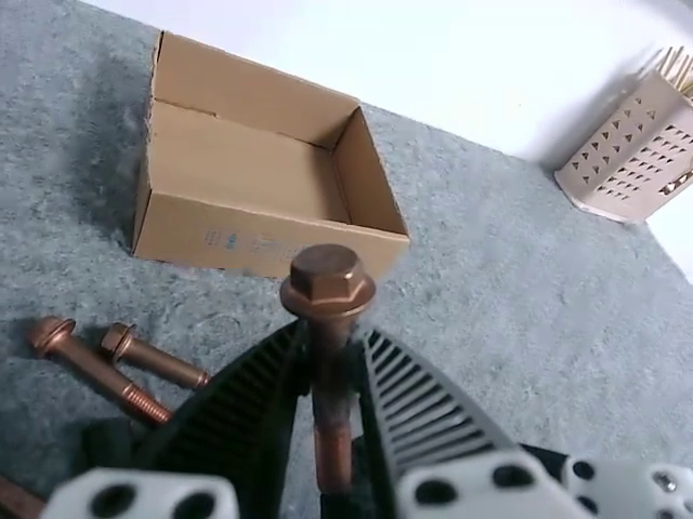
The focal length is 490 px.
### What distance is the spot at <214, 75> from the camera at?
About 34.4 centimetres

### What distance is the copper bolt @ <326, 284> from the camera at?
About 9.8 centimetres

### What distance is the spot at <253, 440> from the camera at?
About 9.1 centimetres

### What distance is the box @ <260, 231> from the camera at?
About 26.3 centimetres

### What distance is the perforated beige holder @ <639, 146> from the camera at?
About 55.5 centimetres

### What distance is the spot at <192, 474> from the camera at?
About 8.3 centimetres

